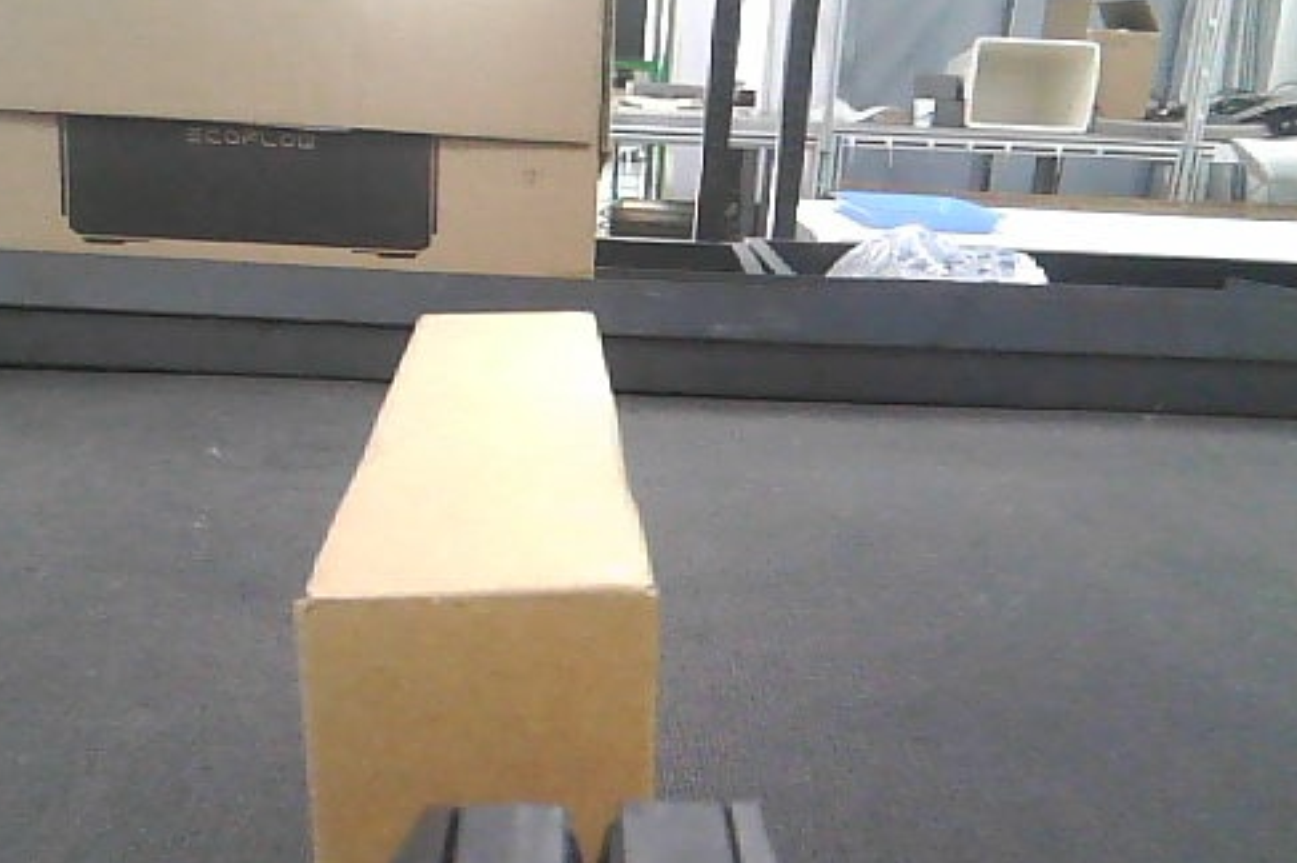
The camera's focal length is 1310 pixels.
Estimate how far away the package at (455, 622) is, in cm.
19.7
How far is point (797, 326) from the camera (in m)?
0.890
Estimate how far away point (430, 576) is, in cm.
20.2
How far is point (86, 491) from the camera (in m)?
0.670
